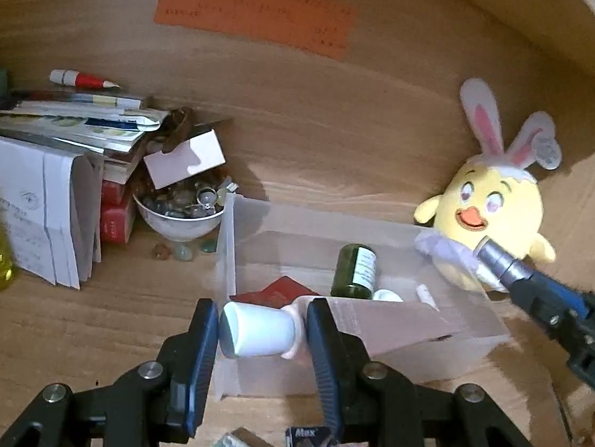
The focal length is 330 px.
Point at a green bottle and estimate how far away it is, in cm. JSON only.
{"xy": [353, 270], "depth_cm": 30.5}
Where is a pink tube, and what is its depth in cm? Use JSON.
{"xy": [393, 324], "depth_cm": 15.1}
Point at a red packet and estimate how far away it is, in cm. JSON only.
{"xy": [274, 294], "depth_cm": 26.0}
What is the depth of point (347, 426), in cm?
6.1
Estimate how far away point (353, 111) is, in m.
0.367
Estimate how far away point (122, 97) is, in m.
0.285
